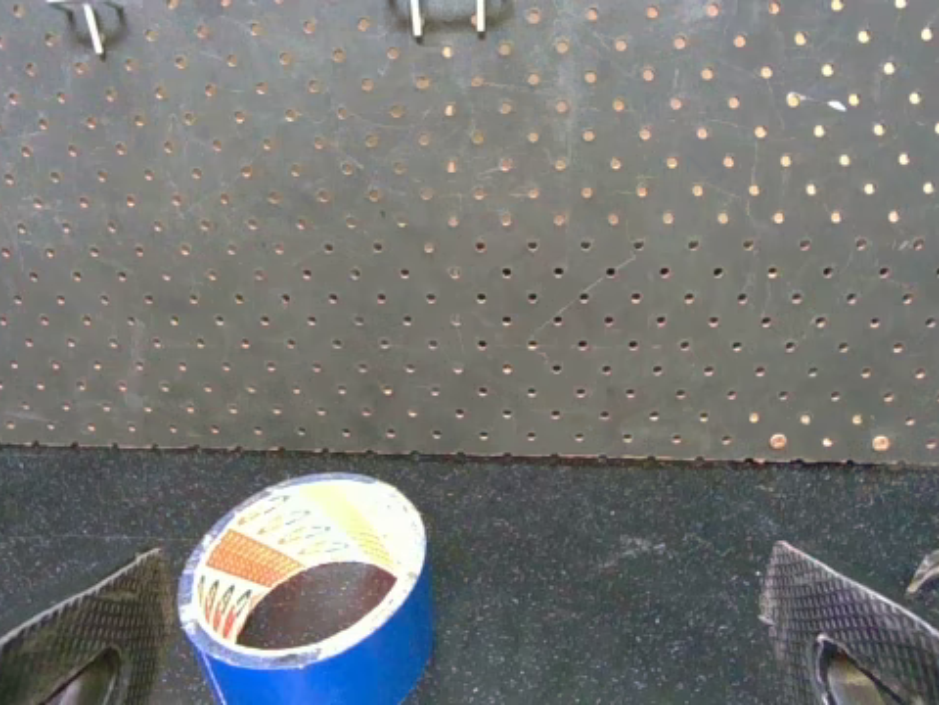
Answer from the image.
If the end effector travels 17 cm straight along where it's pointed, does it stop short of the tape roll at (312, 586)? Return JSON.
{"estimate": false}
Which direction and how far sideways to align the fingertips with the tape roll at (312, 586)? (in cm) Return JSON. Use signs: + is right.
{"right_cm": -7.3}
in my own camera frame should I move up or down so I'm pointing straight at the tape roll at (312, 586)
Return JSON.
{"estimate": "down"}
